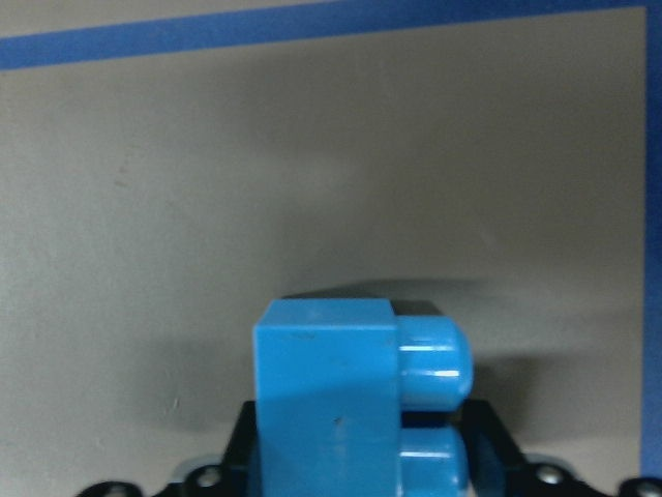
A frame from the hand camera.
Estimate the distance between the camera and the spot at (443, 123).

approx. 15cm

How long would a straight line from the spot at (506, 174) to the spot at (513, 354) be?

approx. 6cm

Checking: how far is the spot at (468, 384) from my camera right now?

approx. 13cm

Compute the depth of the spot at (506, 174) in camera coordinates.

approx. 15cm

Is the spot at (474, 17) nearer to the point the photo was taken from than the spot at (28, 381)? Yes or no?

yes

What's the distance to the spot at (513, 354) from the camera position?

approx. 15cm

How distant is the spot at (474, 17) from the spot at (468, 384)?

approx. 11cm

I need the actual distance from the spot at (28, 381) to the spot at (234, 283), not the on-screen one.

approx. 8cm

